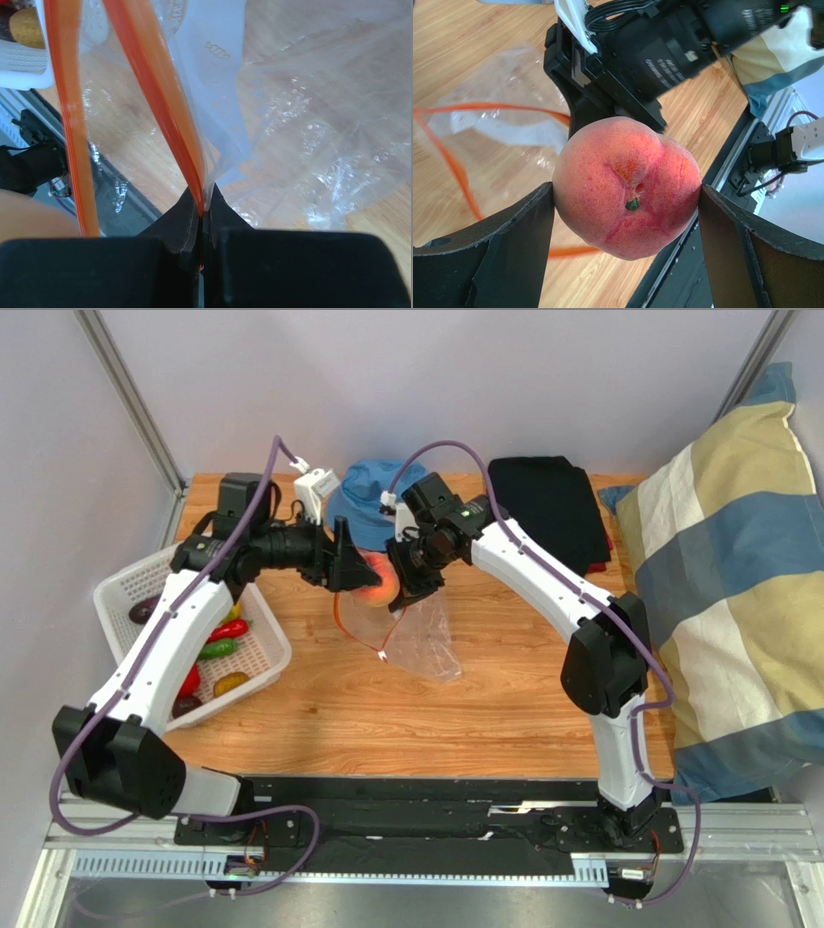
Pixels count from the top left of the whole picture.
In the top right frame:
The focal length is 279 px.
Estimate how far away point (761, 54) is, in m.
0.58
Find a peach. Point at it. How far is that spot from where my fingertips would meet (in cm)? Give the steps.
Where the fingertips would meet: pixel (627, 192), depth ~ 14.9 cm
Peach: pixel (628, 186), depth ~ 12.6 cm
Forward = object depth - fingertip depth = 12.6 - 14.9 = -2.3 cm
Right of the fingertips ~ 0.0 cm
Down from the fingertips ~ -0.6 cm
Straight-line distance = sqrt(forward**2 + right**2 + down**2) = sqrt((-2.3)**2 + 0.0**2 + (-0.6)**2) = 2.4 cm
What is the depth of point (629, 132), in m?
0.13
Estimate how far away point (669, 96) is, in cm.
54.4
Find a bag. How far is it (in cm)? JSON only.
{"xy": [496, 128], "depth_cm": 37.3}
